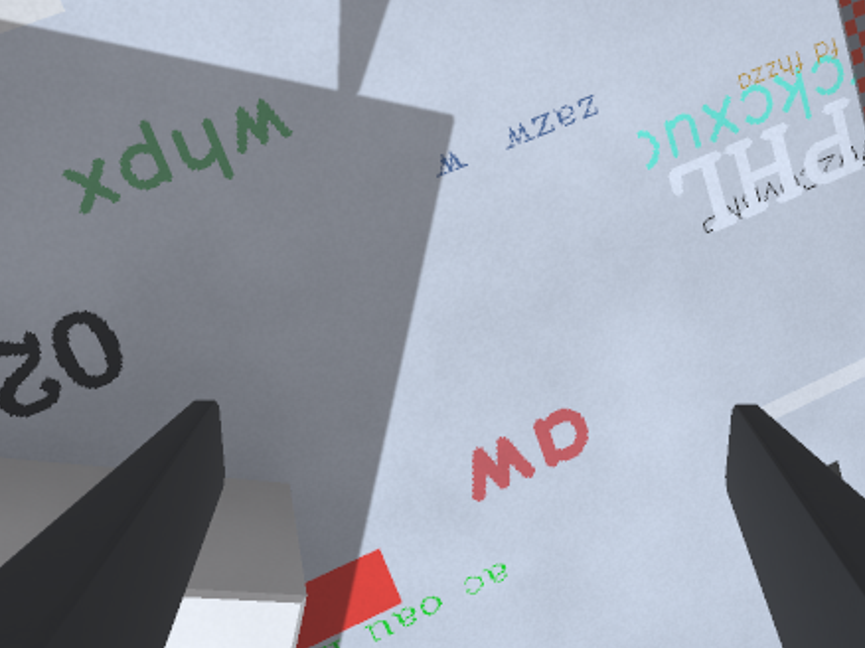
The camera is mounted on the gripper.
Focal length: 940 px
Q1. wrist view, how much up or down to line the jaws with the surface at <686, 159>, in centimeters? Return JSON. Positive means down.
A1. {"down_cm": -2.7}

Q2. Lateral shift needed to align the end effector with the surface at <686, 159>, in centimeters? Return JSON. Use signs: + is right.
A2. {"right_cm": 4.0}

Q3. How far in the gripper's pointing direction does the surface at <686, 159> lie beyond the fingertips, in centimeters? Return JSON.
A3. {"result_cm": 5.6}

